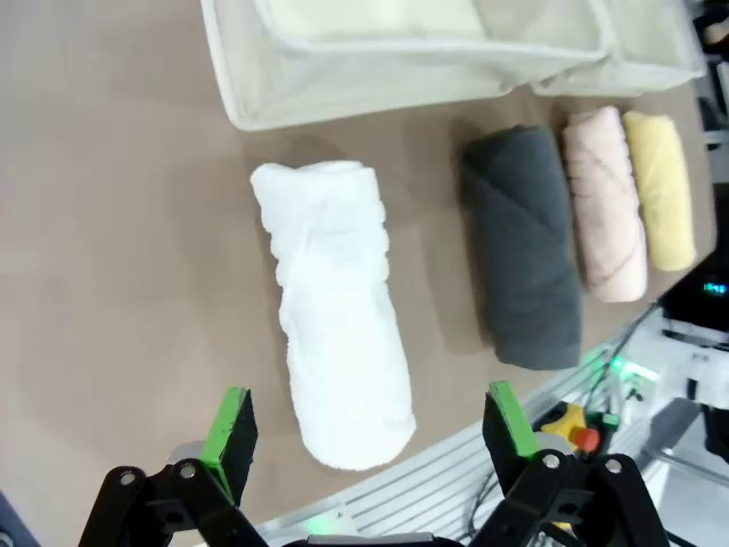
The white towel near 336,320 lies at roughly 0.253 metres from the camera.
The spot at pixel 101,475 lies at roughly 0.261 metres from the camera.
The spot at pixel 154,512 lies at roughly 0.085 metres from the camera.
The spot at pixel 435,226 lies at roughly 0.360 metres from the camera.
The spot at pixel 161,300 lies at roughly 0.275 metres from the camera.
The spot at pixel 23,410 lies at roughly 0.232 metres from the camera.
